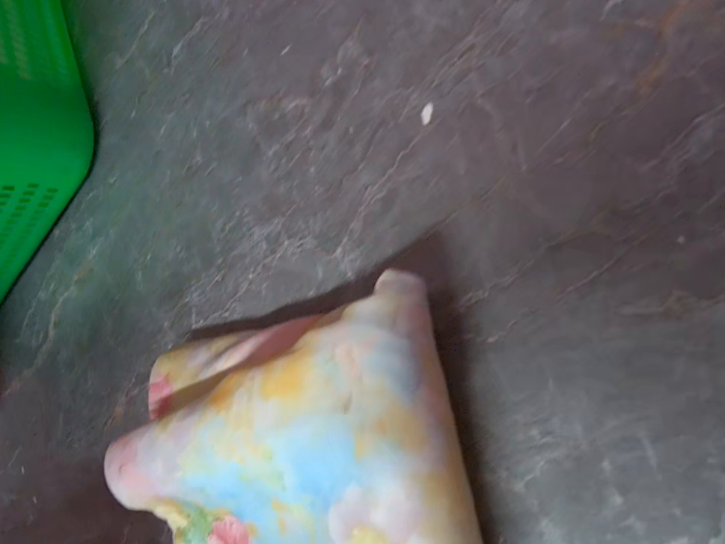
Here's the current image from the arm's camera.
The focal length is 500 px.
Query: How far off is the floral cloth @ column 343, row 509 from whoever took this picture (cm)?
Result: 18.9 cm
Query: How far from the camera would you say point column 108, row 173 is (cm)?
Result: 38.9 cm
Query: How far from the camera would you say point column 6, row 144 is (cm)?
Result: 35.3 cm
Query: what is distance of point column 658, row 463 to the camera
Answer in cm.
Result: 13.9 cm
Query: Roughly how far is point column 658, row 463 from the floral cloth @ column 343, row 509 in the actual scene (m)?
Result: 0.114 m
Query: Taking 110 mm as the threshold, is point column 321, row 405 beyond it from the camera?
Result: Yes
